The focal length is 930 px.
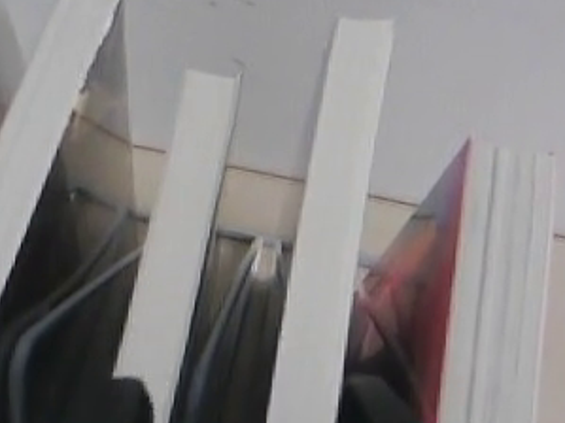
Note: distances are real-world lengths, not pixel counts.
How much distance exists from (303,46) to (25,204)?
157 millimetres

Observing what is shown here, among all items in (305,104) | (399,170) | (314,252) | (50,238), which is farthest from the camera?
(399,170)

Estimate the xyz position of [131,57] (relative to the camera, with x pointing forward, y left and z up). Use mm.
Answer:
(337, 55, 56)

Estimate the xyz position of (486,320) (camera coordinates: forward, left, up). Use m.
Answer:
(0.164, -0.036, -0.019)

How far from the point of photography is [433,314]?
17.5cm

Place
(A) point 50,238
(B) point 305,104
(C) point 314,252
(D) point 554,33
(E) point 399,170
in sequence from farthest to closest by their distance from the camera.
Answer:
(E) point 399,170
(B) point 305,104
(D) point 554,33
(A) point 50,238
(C) point 314,252

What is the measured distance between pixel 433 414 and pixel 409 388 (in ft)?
0.06

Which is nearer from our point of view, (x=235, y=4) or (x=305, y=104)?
(x=235, y=4)

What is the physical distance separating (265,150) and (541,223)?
22.1cm

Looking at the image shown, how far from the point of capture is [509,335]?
16.4cm

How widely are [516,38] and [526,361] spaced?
0.14m

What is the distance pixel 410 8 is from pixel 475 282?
134 millimetres

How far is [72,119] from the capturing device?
0.599ft

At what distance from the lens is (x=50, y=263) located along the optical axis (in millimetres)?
204

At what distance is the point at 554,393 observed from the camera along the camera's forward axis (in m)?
0.38

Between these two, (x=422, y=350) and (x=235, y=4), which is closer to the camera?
(x=422, y=350)

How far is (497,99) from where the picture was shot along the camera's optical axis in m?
0.31

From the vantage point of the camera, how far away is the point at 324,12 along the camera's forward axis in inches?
11.36

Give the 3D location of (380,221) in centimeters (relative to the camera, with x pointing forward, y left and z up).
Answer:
(39.8, -4.2, -0.4)

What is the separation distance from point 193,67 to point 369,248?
0.11 metres

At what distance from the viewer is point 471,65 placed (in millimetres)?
298

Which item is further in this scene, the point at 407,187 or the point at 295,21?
the point at 407,187

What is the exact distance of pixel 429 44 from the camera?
292 millimetres
